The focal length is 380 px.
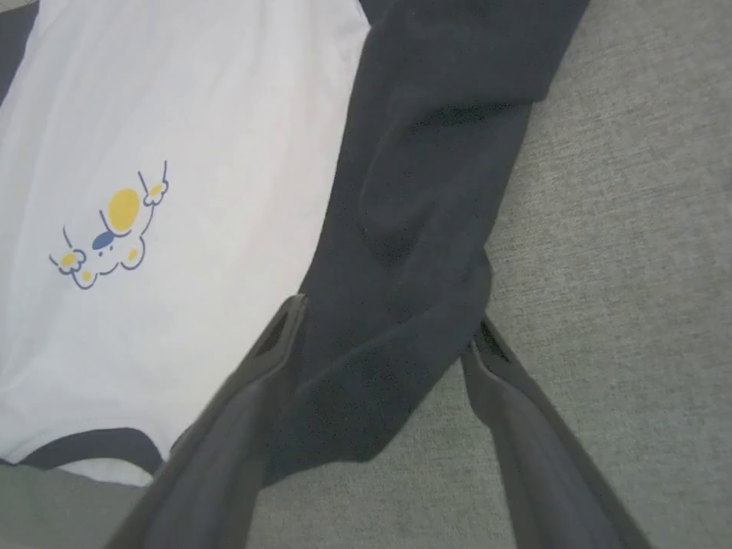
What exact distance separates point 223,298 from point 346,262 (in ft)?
0.219

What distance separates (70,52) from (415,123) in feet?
1.045

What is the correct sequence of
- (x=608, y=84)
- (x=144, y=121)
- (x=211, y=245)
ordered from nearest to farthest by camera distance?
(x=608, y=84) → (x=211, y=245) → (x=144, y=121)

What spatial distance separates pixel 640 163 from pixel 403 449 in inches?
4.65

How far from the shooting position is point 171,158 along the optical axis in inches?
7.69

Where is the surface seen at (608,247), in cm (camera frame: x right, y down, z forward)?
(7.2, -0.8, 11.1)

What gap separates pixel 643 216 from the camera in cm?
10.8

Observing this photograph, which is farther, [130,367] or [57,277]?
[57,277]

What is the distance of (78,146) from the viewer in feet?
0.783

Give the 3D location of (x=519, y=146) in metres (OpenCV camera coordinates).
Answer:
(0.047, -0.039, 0.114)

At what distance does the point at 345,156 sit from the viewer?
13.7cm

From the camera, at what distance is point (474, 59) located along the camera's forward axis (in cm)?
11.3

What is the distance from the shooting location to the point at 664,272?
104 mm

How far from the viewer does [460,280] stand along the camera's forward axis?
109mm

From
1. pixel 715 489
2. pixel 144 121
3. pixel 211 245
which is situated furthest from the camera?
pixel 144 121

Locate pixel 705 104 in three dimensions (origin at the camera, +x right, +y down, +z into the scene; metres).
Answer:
(0.101, -0.051, 0.107)

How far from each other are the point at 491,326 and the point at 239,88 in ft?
0.546

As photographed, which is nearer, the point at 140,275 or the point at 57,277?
the point at 140,275

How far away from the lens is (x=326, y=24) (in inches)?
6.55

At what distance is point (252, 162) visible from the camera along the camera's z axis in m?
0.171

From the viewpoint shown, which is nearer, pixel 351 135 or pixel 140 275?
pixel 351 135

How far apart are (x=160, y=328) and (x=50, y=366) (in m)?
0.092

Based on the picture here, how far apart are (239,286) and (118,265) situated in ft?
0.279
